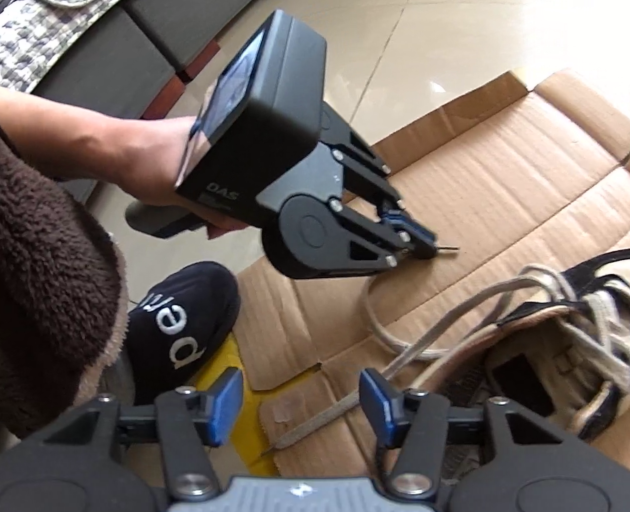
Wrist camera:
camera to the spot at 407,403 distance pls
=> 0.095 meters
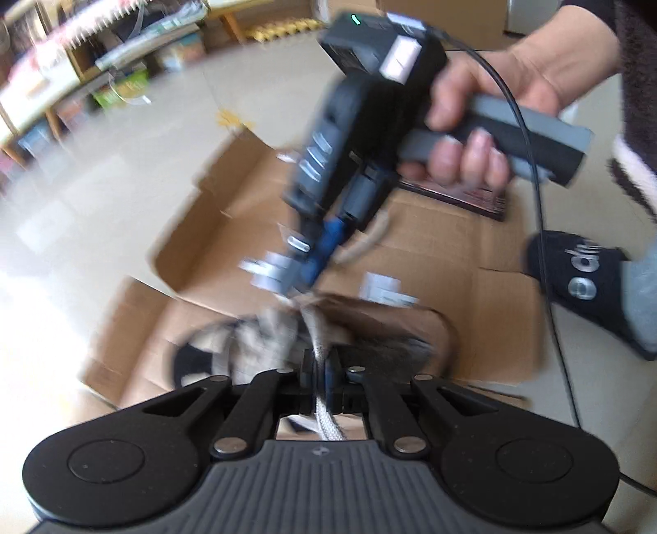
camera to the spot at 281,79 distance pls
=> 0.641 meters
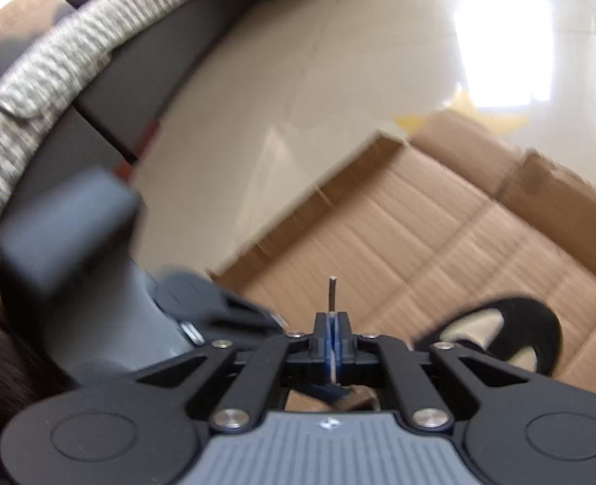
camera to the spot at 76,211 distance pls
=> 0.124 meters
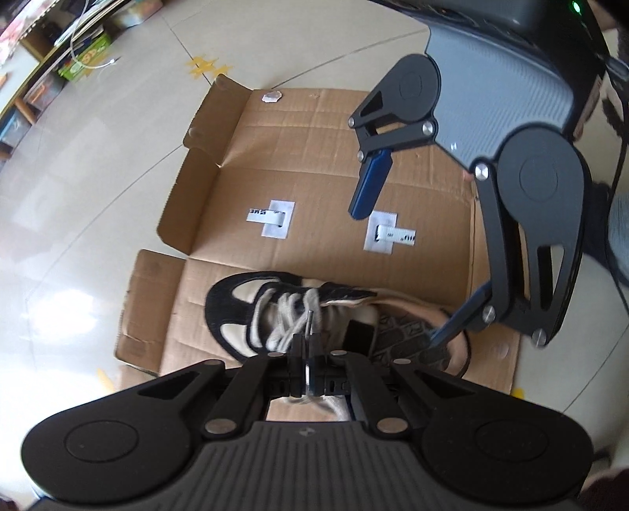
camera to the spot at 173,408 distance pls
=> 0.063 meters
